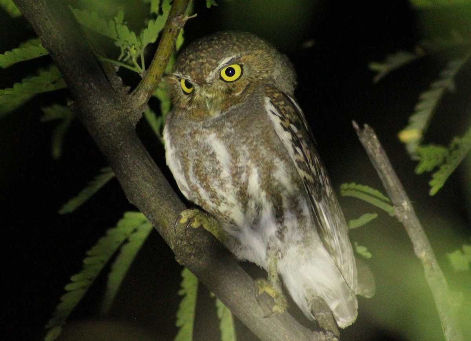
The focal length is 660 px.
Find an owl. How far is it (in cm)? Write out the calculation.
Position in the image: (260, 171)
Edge pixels: (196, 41), (340, 326)
Apparent span = sqrt((340 - 196)**2 + (326 - 41)**2) = 319 px
Physical span ~ 14.1 cm
Depth = focal length * physical span / apparent span = 660 * 14.1 / 319 = 29.2 cm
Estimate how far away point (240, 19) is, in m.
0.31
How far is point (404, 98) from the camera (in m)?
0.40
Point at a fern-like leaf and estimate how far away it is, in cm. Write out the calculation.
Position in the image: (125, 255)
Edge pixels: (103, 313), (141, 213)
Apparent span = sqrt((141 - 103)**2 + (313 - 213)**2) = 107 px
Physical span ~ 4.4 cm
Depth = focal length * physical span / apparent span = 660 * 4.4 / 107 = 27.1 cm
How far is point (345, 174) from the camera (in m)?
0.39
